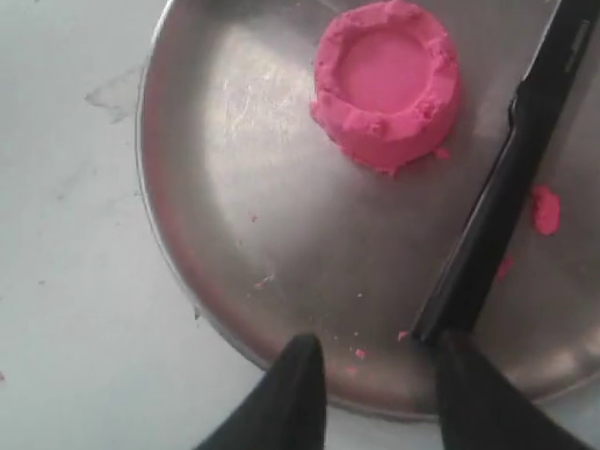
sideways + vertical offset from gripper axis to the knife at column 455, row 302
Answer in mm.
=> 37 mm to the right and 29 mm down.
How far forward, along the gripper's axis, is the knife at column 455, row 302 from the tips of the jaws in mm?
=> 109 mm.
